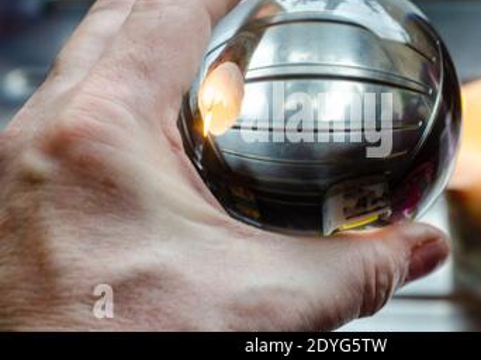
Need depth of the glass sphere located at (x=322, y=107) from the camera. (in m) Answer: ~0.463 m
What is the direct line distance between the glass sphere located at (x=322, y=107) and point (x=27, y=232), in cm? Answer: ~9.9 cm
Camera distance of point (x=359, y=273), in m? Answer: ~0.502 m
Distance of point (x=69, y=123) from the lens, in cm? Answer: ~49.7 cm
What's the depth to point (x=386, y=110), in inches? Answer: ~18.5 in
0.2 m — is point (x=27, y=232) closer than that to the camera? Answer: No
